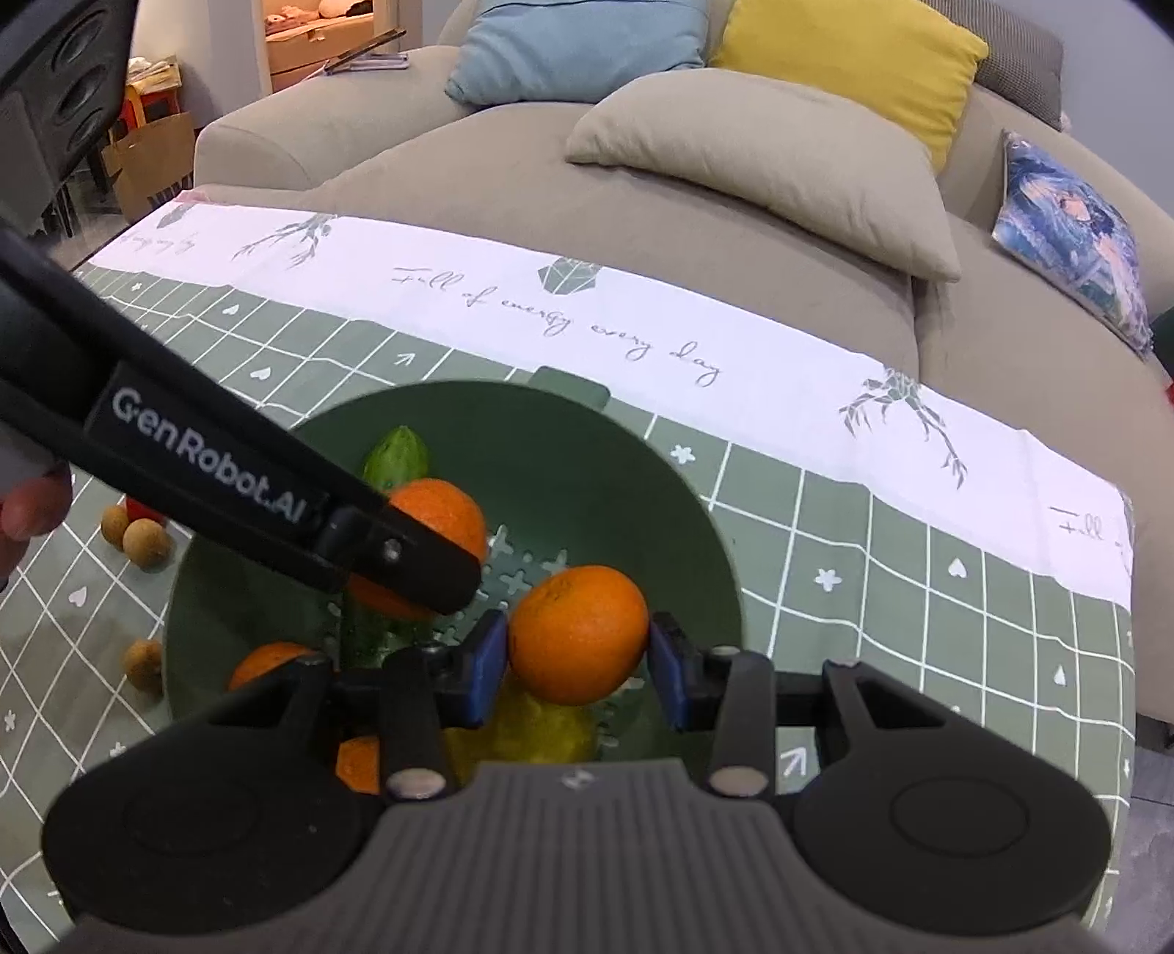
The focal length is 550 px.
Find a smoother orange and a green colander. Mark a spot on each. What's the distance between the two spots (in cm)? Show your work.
Smoother orange: pixel (580, 627), depth ~ 13.0 cm
Green colander: pixel (569, 488), depth ~ 23.2 cm
Difference in the image plane ~ 3.5 cm
Depth difference = 23.2 - 13.0 = 10.2 cm
Straight-line distance = sqrt(difference in the image plane**2 + depth difference**2) = sqrt(3.5**2 + 10.2**2) = 10.8 cm
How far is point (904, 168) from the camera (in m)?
0.47
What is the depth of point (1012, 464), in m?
0.33
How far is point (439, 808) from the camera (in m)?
0.05
